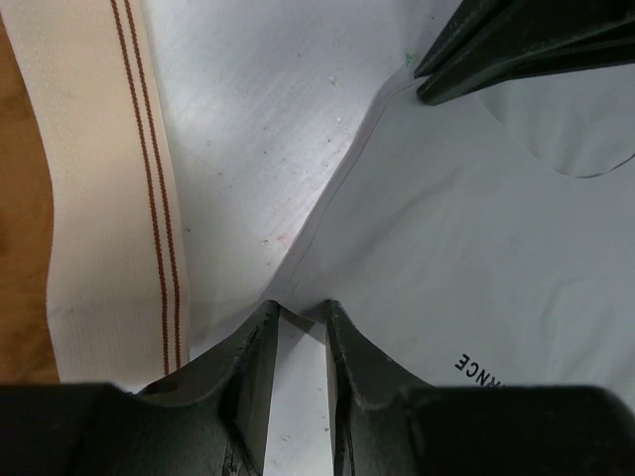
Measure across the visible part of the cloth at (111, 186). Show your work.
Real span ≈ 3.5 cm
Endpoints: (52, 195), (173, 177)
Span in the image = sqrt((173 - 52)^2 + (195 - 177)^2) = 122 px
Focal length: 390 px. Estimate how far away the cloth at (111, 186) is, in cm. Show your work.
Distance = focal length * real span / span in the image = 390 * 3.5 / 122 = 11.2 cm
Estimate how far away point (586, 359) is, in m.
0.21
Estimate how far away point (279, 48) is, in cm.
13.4
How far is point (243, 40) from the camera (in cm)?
13.0
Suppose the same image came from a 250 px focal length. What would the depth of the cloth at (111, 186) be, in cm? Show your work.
Distance = focal length * real span / span in the image = 250 * 3.5 / 122 = 7.2 cm
